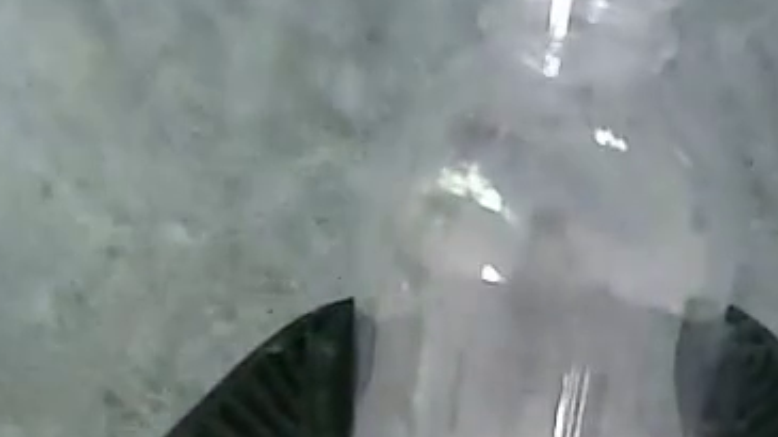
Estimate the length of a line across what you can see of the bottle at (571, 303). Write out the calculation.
Actual size: about 4.5 cm
Endpoints: (362, 286), (706, 315)
Size in pixels = sqrt((706 - 362)^2 + (315 - 286)^2) = 345 px
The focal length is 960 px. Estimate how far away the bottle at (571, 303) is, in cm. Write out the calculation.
Distance = focal length * actual size / size in pixels = 960 * 4.5 / 345 = 12.5 cm
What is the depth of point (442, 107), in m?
0.116
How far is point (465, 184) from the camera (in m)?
0.117
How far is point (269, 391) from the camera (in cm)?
10.5
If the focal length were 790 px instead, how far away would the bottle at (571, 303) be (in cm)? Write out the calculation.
Distance = focal length * actual size / size in pixels = 790 * 4.5 / 345 = 10.3 cm
